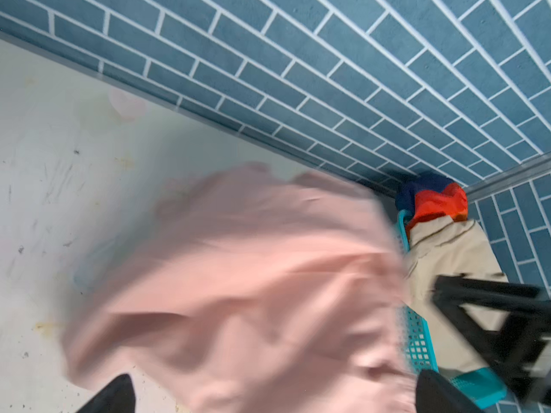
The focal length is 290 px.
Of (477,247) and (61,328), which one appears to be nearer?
(61,328)

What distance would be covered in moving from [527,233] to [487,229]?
84 mm

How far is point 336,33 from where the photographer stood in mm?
418

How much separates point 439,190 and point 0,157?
756 millimetres

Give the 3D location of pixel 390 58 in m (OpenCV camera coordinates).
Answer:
(0.179, -0.215, 0.456)

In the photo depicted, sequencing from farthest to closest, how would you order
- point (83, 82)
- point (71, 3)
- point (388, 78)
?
point (388, 78) > point (83, 82) > point (71, 3)

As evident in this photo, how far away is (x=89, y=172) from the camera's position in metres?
0.39

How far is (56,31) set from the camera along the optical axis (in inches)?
16.17

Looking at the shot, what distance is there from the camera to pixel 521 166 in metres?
0.73

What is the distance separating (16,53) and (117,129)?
0.15 meters

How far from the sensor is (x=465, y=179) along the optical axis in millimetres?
792

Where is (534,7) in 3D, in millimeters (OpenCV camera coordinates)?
(351, -251, 400)

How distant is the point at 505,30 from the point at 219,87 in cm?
43.7

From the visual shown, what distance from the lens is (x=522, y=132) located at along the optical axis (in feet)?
2.05

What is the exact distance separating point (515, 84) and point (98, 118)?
2.257 feet

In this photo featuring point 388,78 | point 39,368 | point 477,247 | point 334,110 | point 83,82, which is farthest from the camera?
point 477,247

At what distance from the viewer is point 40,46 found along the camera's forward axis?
42.4 centimetres

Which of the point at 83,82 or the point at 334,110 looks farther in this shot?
the point at 334,110

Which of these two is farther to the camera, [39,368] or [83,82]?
[83,82]

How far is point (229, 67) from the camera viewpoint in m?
0.46

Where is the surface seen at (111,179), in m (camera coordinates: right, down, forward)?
(-0.229, -0.034, 0.400)

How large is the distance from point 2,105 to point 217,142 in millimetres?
288

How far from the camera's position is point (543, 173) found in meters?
0.71
